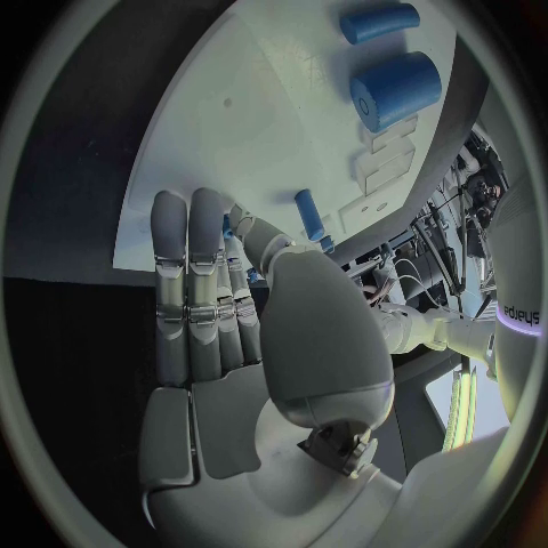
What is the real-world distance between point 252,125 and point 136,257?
17.2cm

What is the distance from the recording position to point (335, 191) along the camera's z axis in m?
0.169

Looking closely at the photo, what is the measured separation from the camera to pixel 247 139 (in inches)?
3.51

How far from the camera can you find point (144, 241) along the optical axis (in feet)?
0.419

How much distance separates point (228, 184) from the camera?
117 millimetres

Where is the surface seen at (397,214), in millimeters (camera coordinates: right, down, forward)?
(352, -131, 323)

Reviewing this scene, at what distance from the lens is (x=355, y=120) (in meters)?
0.089

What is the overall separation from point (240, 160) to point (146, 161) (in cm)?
6.7

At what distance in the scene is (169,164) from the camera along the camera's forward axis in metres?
0.081

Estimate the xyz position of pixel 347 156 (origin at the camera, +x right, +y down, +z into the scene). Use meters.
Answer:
(0.077, -0.092, 0.124)

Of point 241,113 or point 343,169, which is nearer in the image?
point 241,113

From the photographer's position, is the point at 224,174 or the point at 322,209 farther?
the point at 322,209

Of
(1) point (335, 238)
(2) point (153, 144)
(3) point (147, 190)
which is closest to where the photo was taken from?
(2) point (153, 144)

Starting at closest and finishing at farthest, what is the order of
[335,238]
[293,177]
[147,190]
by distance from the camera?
[147,190] < [293,177] < [335,238]

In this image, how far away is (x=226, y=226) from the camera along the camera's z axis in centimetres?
12.6

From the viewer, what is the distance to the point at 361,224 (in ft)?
0.944

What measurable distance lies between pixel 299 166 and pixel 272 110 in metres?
0.054

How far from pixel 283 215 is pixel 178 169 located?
0.125m

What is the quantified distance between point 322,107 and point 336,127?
2.2cm

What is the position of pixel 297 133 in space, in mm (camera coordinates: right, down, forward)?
(20, -83, 94)

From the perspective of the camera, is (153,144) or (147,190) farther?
(147,190)

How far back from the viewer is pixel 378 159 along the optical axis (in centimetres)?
11.3

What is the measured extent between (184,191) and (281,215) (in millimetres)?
112
